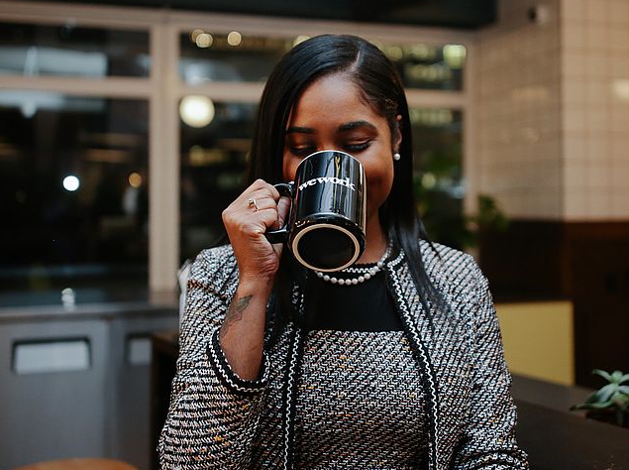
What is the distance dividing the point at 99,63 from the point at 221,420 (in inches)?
114

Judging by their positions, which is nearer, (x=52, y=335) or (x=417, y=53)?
(x=52, y=335)

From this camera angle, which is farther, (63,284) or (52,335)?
(63,284)

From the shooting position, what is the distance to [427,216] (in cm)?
344

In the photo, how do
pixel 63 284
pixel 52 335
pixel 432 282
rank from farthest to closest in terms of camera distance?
pixel 63 284 > pixel 52 335 > pixel 432 282

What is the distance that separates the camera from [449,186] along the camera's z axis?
3.83 metres

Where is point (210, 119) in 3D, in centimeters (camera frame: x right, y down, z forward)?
(-50, -55, 349)

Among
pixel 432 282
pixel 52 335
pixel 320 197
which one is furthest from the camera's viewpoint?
pixel 52 335

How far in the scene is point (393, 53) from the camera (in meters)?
3.64

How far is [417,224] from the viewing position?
3.27ft

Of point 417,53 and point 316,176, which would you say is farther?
point 417,53

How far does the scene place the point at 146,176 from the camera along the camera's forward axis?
347 cm

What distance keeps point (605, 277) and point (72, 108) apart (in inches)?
99.6

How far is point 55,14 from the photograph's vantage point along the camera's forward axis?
3.23 meters

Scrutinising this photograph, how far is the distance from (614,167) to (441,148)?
2.89 feet

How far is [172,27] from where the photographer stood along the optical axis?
342cm

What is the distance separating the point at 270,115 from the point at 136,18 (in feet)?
9.08

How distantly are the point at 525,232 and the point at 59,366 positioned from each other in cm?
217

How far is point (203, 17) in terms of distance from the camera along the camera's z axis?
3.40 meters

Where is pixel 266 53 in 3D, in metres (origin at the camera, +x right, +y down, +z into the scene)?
(-0.23, -0.88, 3.51)

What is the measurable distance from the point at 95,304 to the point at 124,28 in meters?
1.32

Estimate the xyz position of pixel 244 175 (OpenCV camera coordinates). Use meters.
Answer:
(-0.09, -0.08, 0.96)

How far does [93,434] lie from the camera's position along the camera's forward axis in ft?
9.47
